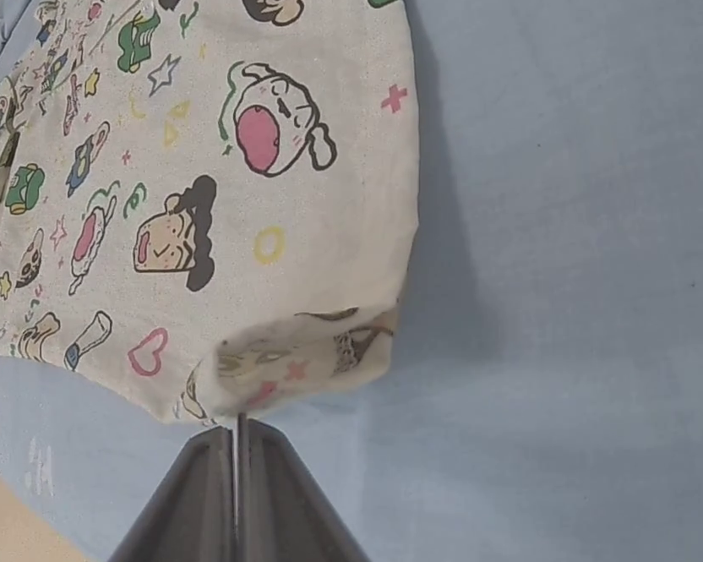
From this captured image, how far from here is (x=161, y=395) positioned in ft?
0.469

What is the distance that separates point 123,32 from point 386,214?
0.236 meters

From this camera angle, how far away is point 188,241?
0.156 meters

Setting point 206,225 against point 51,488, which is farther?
point 51,488

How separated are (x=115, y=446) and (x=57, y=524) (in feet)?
0.260

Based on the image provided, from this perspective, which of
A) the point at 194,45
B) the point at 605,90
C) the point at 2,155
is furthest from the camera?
the point at 2,155

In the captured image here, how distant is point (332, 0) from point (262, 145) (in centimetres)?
5.7

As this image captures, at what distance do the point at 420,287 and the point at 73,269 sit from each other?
0.677 ft

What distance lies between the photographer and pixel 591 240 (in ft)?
0.281

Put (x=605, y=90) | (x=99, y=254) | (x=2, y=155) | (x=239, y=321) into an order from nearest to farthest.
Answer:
1. (x=605, y=90)
2. (x=239, y=321)
3. (x=99, y=254)
4. (x=2, y=155)

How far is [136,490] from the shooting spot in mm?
150

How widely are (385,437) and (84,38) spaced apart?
1.188 feet

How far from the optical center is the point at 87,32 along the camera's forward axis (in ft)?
0.919

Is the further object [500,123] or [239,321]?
[239,321]

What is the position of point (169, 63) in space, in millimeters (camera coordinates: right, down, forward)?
(-89, -110, 191)

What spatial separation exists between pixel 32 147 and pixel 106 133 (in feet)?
0.481

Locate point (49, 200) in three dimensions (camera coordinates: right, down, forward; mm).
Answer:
(-219, -54, 266)

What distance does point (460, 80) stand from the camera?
4.16 inches

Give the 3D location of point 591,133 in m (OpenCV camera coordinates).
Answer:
(0.052, -0.028, 0.087)

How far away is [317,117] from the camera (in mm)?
126

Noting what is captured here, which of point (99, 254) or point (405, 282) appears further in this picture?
point (99, 254)

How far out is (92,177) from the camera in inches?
8.65

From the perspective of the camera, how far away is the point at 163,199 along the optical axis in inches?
6.79
